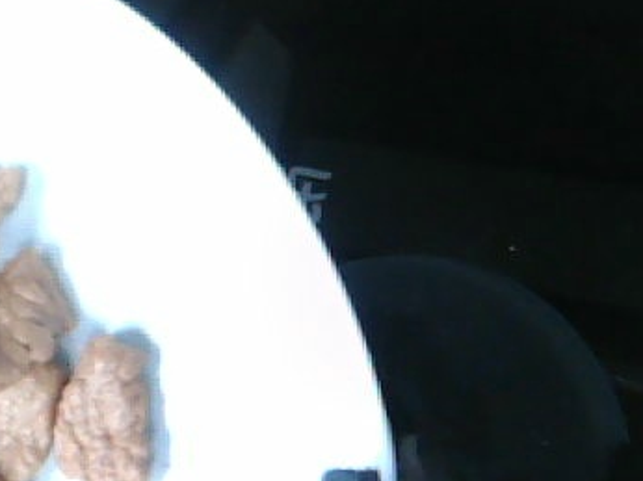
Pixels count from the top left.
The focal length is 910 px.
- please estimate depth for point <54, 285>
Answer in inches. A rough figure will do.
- ~6 inches
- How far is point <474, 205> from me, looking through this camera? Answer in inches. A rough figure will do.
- ~9 inches
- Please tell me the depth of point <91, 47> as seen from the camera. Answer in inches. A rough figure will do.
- ~5 inches
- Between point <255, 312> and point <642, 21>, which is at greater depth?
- point <642, 21>
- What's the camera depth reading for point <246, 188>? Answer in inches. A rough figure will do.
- ~5 inches
